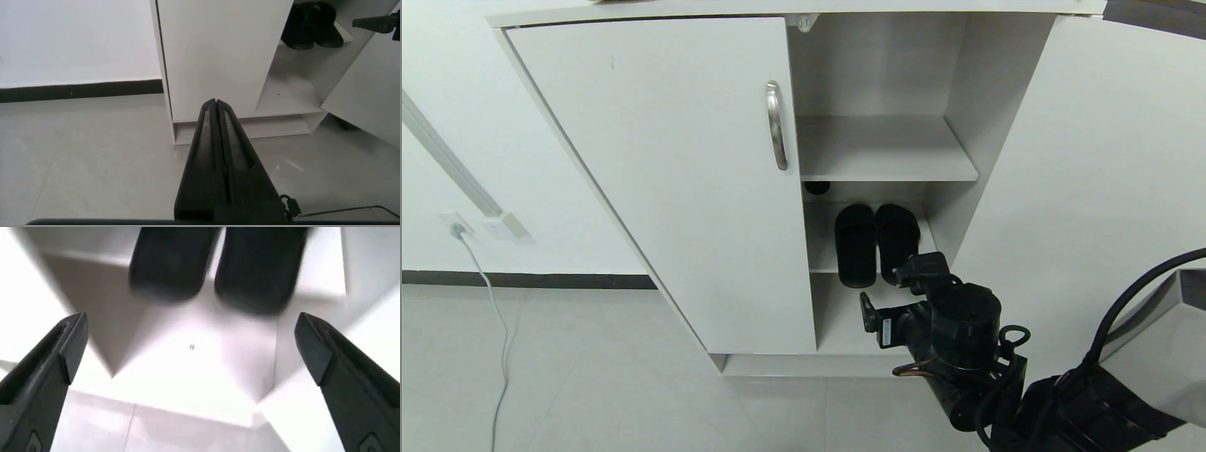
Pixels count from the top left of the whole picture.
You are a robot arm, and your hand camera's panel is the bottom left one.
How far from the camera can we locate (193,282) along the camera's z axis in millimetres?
233

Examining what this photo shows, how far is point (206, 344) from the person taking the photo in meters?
0.436

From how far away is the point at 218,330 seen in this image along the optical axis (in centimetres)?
44.8

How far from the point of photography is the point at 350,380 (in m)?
0.091

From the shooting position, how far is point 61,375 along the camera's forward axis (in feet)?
0.311

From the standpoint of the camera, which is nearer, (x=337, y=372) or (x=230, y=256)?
(x=337, y=372)

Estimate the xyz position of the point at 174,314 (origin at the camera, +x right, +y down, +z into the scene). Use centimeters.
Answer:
(-4.3, -4.0, 45.0)

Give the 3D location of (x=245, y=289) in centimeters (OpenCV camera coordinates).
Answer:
(3.7, -4.1, 23.2)

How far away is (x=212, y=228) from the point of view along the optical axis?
0.809 feet

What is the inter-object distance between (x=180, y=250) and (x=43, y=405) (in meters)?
0.189

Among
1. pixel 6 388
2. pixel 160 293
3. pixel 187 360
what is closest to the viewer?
pixel 6 388

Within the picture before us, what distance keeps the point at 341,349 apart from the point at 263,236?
6.53 inches

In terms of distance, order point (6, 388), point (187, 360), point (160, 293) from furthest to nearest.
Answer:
1. point (187, 360)
2. point (160, 293)
3. point (6, 388)

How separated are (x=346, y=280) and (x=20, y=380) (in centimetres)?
25.3

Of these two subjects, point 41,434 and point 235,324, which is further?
point 235,324

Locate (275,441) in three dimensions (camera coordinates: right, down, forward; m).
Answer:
(0.134, 0.183, 0.520)

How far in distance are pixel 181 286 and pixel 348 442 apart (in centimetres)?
16.9

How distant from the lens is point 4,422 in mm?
64

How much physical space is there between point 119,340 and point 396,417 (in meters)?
0.402

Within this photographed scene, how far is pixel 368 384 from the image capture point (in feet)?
0.282

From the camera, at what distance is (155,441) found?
1.634 feet

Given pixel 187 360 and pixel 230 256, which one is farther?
pixel 187 360

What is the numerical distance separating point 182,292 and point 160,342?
213mm
